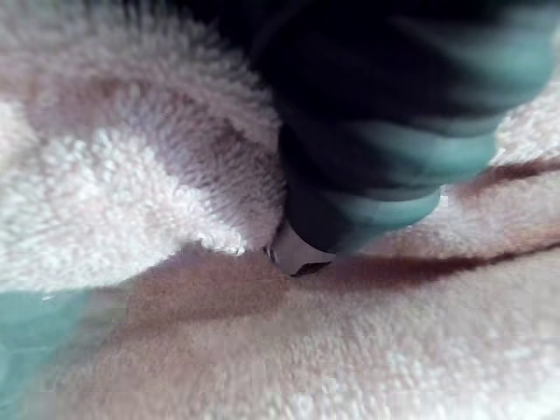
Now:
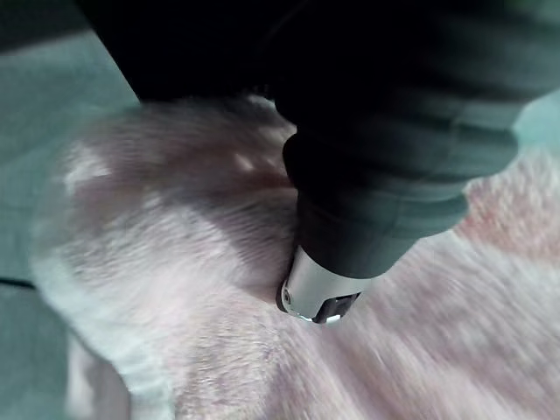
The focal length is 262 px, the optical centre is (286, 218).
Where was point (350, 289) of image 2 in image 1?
on the gripper
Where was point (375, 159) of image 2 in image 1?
on the gripper
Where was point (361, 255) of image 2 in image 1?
moved
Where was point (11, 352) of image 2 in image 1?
out of view
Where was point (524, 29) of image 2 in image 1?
on the gripper
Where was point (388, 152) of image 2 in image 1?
on the gripper
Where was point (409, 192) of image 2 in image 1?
on the gripper
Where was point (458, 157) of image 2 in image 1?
on the gripper
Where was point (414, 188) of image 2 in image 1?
on the gripper
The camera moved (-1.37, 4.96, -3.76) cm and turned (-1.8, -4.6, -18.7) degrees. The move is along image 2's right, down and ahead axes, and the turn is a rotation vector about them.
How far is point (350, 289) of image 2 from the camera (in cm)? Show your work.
Match in image 1: it moves with the camera, so can't triangulate
Estimated depth ~ 7.7 cm
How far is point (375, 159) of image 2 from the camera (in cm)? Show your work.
Match in image 1: it moves with the camera, so can't triangulate
Estimated depth ~ 6.3 cm
